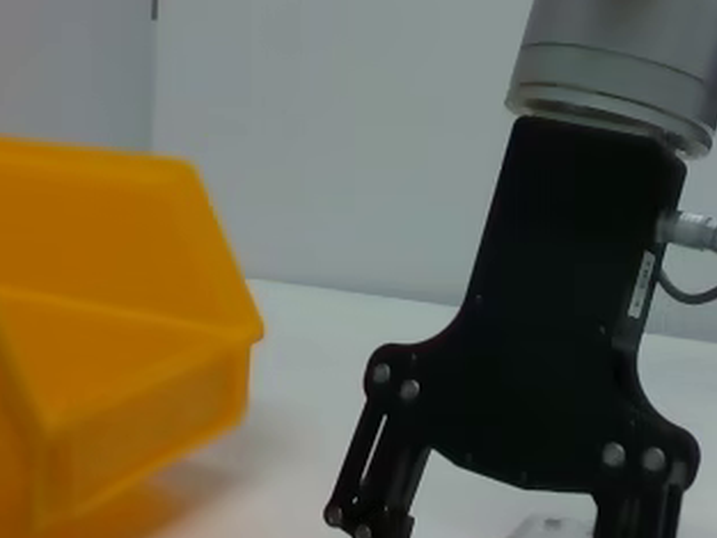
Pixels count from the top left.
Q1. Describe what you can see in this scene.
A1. A black robot gripper attached to a grey cylindrical arm section reaches down from the upper right. A yellow-orange plastic bin sits on the left. The surface and the walls behind are plain and pale, and part of a clear or whitish object shows at the bottom edge.

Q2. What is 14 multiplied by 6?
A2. It is 84.

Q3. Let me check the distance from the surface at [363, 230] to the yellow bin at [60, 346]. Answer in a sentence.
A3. The surface at [363, 230] and the yellow bin at [60, 346] sit about 13.4 inches from each other.

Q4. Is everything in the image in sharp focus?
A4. No, the image is rather soft, and the container on the left looks especially blurry.

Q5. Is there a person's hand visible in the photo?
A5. No, there is no hand visible in the photo.

